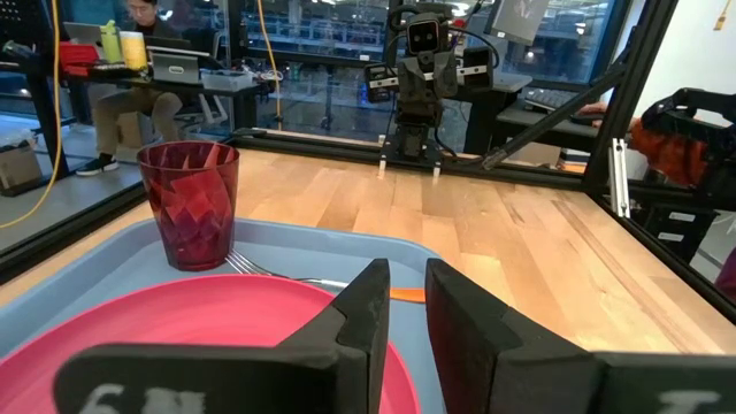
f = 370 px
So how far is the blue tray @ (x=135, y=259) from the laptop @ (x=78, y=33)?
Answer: 2611 millimetres.
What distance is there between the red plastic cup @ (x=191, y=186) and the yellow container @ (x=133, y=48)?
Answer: 2211 millimetres.
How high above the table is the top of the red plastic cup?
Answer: 112 millimetres.
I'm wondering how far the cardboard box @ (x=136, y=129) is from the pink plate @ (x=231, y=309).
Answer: 3171 millimetres.
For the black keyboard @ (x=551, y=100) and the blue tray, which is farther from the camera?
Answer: The black keyboard.
